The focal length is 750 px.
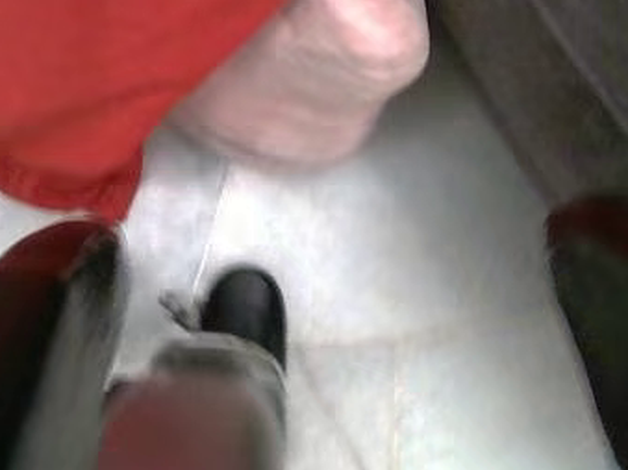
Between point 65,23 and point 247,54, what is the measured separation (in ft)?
0.330

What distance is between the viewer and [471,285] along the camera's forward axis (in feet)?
2.137

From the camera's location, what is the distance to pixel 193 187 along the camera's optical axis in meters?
0.641

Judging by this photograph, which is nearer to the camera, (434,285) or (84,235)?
(84,235)

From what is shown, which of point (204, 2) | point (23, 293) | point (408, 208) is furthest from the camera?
point (408, 208)

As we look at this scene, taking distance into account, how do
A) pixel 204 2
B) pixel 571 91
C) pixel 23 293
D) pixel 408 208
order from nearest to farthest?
pixel 23 293, pixel 204 2, pixel 571 91, pixel 408 208

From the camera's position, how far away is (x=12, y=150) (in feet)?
1.382

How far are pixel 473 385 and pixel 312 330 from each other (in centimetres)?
14.3

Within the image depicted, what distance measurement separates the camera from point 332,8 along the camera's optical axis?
0.321 meters

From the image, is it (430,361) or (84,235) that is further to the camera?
(430,361)

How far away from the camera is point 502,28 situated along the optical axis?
319 millimetres

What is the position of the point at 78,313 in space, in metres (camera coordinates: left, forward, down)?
(0.024, 0.075, 0.008)

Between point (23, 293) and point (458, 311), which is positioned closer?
point (23, 293)

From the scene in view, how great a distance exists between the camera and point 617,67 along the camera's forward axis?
285 millimetres

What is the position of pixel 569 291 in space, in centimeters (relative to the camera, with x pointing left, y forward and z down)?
(-3.2, 10.0, 0.7)

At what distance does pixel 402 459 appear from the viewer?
662 mm

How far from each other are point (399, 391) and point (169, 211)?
25.1cm

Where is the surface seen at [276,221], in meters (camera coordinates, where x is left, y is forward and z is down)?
(0.034, 0.644, -0.013)

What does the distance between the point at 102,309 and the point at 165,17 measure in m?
0.202

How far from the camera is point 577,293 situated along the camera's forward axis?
0.321 ft

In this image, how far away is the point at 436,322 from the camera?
25.73 inches

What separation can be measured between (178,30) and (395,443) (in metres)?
0.476

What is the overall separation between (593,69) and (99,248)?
25.2 centimetres
